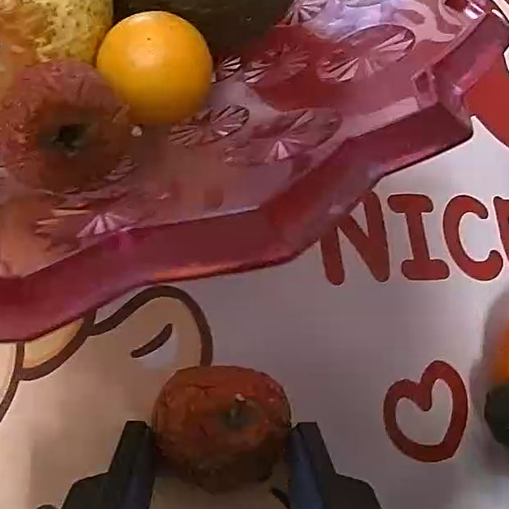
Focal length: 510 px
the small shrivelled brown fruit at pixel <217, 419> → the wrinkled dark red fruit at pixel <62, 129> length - 7.1 cm
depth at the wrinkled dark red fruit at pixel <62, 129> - 10.0 cm
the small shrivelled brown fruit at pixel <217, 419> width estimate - 3.1 cm
